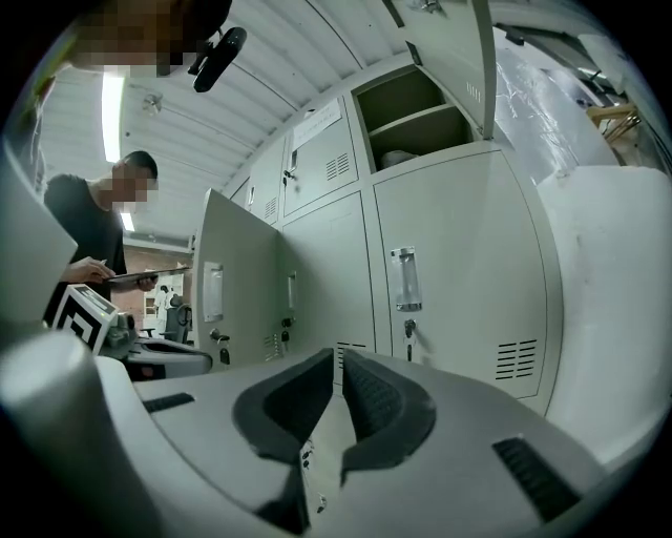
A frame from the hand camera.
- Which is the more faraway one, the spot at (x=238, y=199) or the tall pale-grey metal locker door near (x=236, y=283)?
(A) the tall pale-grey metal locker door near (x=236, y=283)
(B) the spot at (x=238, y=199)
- B
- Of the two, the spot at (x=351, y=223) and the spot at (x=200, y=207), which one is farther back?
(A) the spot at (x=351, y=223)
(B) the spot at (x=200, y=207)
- B
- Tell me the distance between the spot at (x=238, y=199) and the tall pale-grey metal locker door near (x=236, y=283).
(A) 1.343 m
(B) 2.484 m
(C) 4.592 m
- B
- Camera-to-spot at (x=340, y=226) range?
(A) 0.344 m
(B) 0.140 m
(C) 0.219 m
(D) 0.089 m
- A
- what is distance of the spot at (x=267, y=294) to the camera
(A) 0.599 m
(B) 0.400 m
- B
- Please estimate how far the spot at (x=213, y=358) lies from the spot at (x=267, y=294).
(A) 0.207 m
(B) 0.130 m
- A
